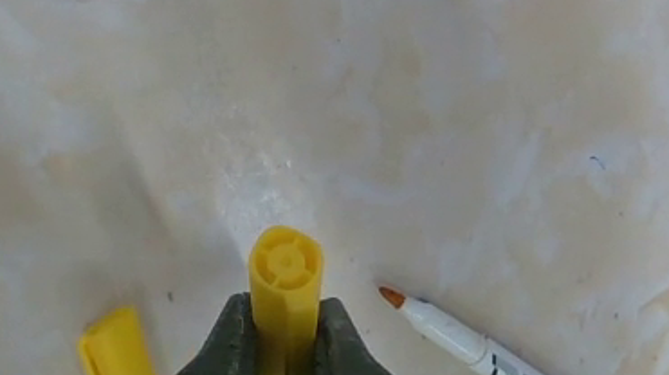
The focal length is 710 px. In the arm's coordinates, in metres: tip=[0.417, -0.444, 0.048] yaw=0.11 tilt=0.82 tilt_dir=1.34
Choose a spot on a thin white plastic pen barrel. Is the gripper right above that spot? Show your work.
Thin white plastic pen barrel: at (476, 350)
Spot straight below the gripper: (255, 292)
Offset right in the picture ≈ 0.060 m
Offset up in the picture ≈ -0.020 m
Picture right, in the arm's axes = (cos(yaw), sin(yaw)) = (cos(0.11), sin(0.11)) = (0.994, 0.110)
Picture up, in the arm's axes = (-sin(yaw), cos(yaw)) = (-0.110, 0.994)
Move = offset right · picture right + offset up · picture up = 0.060 · (0.994, 0.110) + (-0.020) · (-0.110, 0.994) = (0.062, -0.013) m
Target = tip + move = (0.417, -0.444) + (0.062, -0.013) = (0.479, -0.457) m
Distance to move = √(0.062² + (-0.013)²) = 0.063 m
Lined up (within 0.02 m)? 0.063 ≥ 0.02, so no
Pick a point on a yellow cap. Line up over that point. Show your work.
Yellow cap: at (287, 262)
Spot straight below the gripper: (255, 292)
Offset right in the picture ≈ -0.011 m, after correcting for the viewing angle (in raw pixels, the point is right of the landing spot)
Offset up in the picture ≈ 0.016 m
Picture right, in the arm's axes = (cos(yaw), sin(yaw)) = (cos(0.11), sin(0.11)) = (0.994, 0.110)
Picture up, in the arm's axes = (-sin(yaw), cos(yaw)) = (-0.110, 0.994)
Move = offset right · picture right + offset up · picture up = -0.011 · (0.994, 0.110) + 0.016 · (-0.110, 0.994) = (-0.013, 0.015) m
Target = tip + move = (0.417, -0.444) + (-0.013, 0.015) = (0.404, -0.429) m
Distance to move = √((-0.013)² + 0.015²) = 0.01985 m
Lined up to begin with (within 0.02 m)? 0.01985 < 0.02, so yes
